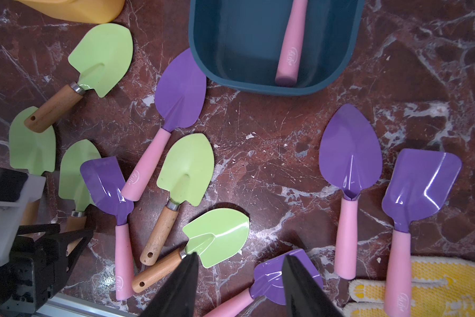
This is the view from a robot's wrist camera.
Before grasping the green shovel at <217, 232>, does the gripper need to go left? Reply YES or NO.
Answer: YES
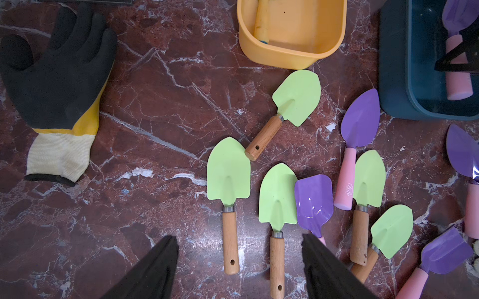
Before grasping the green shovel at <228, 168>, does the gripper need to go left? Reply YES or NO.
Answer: YES
